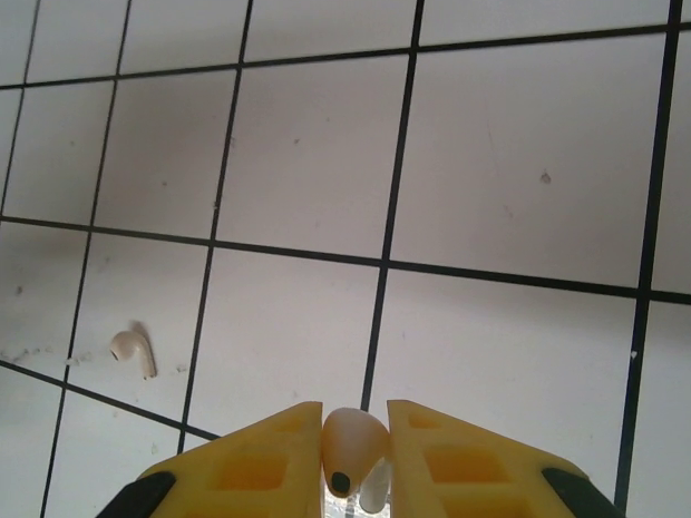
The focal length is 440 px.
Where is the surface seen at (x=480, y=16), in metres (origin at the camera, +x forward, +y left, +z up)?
(0.193, -0.059, 0.107)

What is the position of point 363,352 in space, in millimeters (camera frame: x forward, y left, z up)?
(198, -8, -42)

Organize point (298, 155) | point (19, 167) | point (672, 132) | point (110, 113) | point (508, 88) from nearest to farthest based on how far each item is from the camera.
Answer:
point (672, 132), point (508, 88), point (298, 155), point (110, 113), point (19, 167)

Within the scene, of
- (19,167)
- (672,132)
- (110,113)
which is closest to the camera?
(672,132)

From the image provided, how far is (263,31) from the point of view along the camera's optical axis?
240 mm

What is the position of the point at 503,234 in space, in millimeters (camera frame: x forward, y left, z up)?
(179, -64, 10)

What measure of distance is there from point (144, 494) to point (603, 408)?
15.9 cm

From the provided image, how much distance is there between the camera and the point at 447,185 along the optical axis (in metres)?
0.191

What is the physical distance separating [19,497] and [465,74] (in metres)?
0.363

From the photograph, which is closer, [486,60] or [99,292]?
[486,60]

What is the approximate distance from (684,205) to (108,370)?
0.969 ft

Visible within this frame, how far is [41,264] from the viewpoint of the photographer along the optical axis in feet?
0.971

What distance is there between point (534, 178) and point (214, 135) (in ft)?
0.554

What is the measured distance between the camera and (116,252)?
10.55 inches

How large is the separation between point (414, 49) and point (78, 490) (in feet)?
1.016

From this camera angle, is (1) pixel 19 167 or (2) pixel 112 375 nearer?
(2) pixel 112 375

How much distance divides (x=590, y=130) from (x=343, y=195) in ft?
0.347

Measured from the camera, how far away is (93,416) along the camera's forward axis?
0.261 metres

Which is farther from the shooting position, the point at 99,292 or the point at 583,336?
the point at 99,292

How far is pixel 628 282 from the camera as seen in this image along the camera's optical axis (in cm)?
16.0

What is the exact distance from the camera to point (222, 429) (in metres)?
0.224

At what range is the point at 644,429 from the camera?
15.3cm

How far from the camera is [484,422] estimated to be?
175 mm
